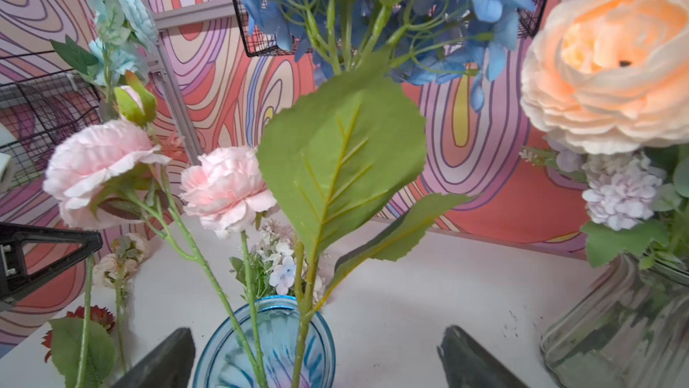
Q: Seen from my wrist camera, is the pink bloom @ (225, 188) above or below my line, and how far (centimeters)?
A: Up 1cm.
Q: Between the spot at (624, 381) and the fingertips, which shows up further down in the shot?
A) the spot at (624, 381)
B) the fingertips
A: A)
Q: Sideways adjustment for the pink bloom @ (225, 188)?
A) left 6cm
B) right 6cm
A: A)
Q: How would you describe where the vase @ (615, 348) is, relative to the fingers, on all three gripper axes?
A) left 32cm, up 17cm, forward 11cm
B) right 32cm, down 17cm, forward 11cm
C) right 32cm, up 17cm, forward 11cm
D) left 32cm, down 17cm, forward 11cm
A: B)
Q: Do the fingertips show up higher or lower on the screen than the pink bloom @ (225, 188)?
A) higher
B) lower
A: B)
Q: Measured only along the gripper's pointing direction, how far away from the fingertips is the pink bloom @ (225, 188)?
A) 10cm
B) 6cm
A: A)
